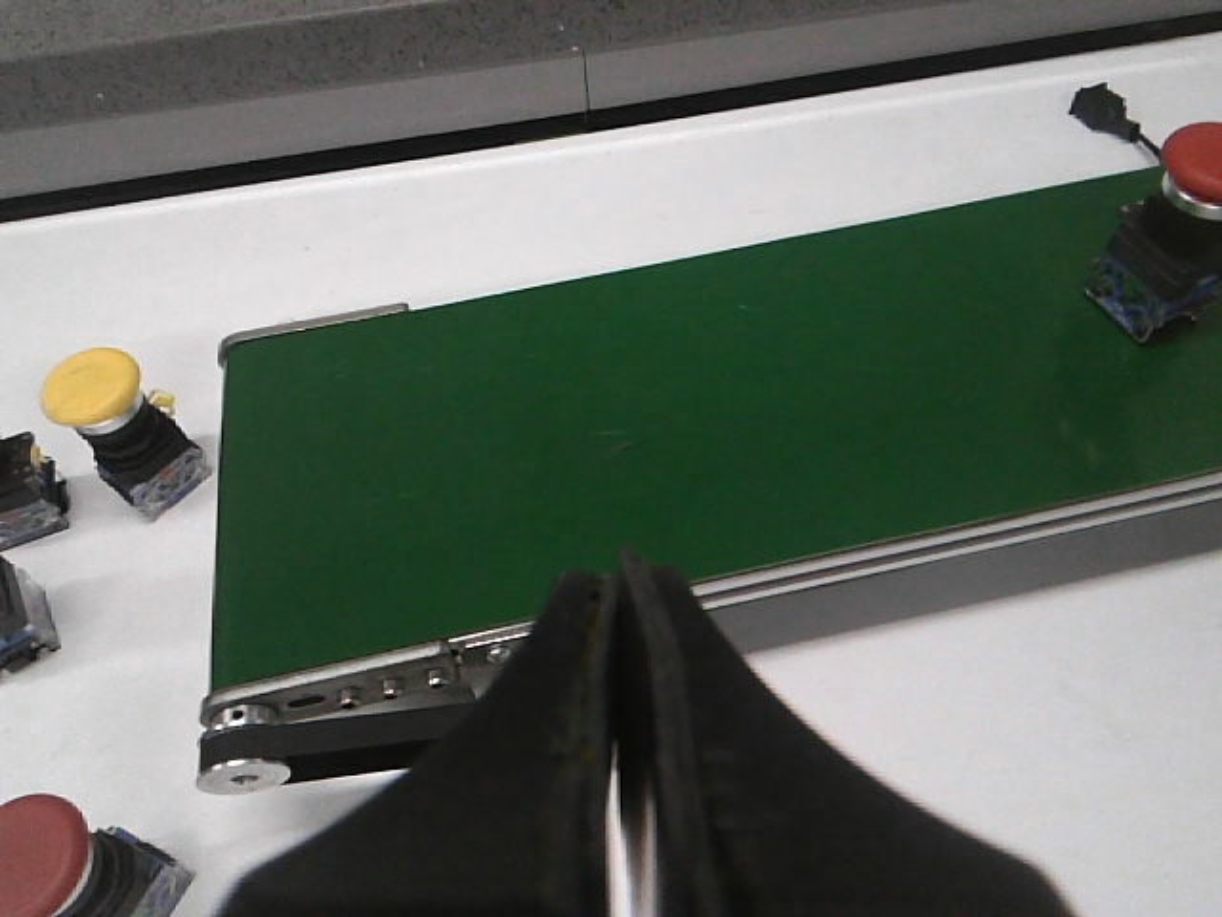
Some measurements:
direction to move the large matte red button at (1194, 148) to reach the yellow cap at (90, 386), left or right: left
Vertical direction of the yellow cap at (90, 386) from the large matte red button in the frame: down
